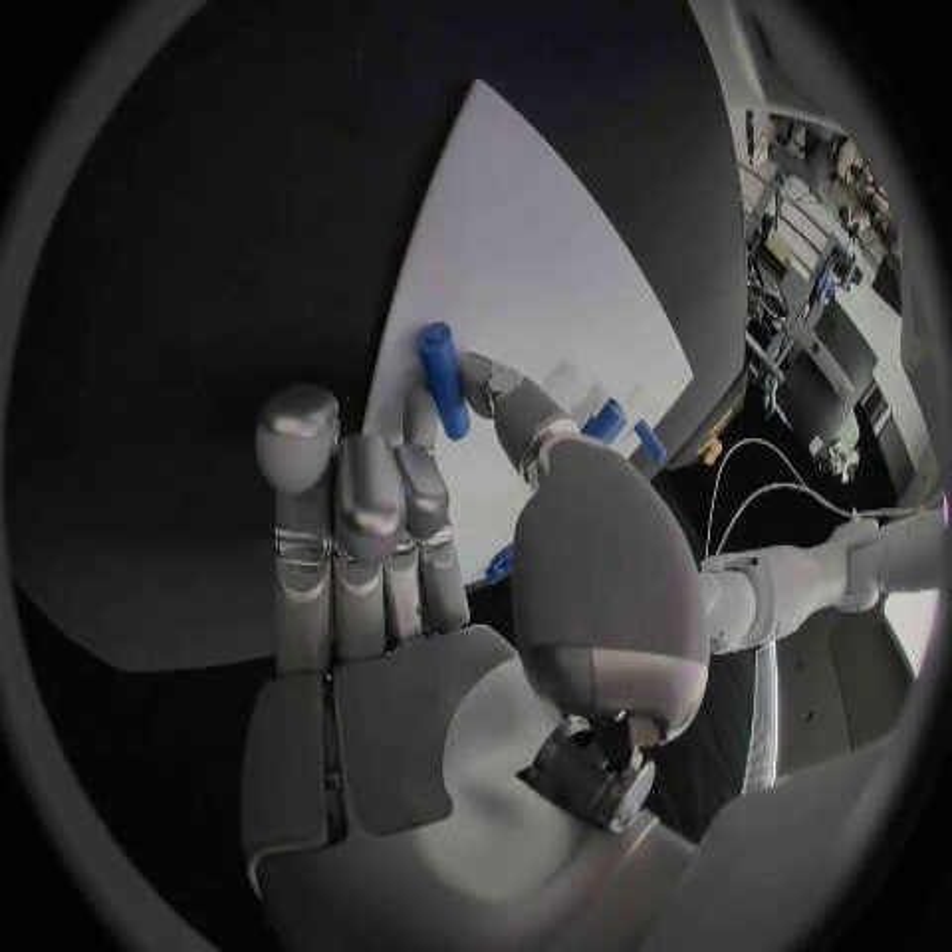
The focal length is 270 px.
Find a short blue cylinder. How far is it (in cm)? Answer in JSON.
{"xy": [435, 346], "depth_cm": 9.9}
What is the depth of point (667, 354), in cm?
19.7
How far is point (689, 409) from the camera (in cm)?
36.7
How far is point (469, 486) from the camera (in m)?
0.201
